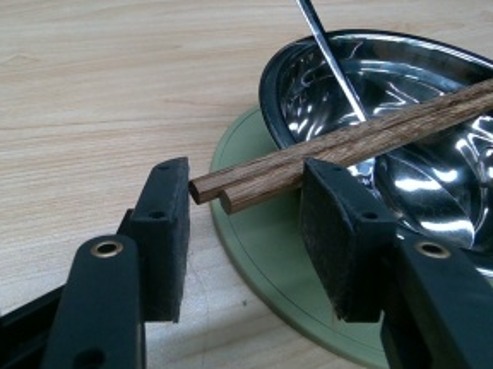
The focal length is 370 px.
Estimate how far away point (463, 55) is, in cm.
17.6
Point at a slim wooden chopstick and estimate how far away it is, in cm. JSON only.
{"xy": [245, 183], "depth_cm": 9.7}
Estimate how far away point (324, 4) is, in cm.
32.4
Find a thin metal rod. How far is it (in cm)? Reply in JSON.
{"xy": [331, 60], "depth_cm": 17.0}
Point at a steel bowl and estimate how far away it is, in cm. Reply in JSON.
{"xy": [471, 185], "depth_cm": 16.3}
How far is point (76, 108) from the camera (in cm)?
20.0
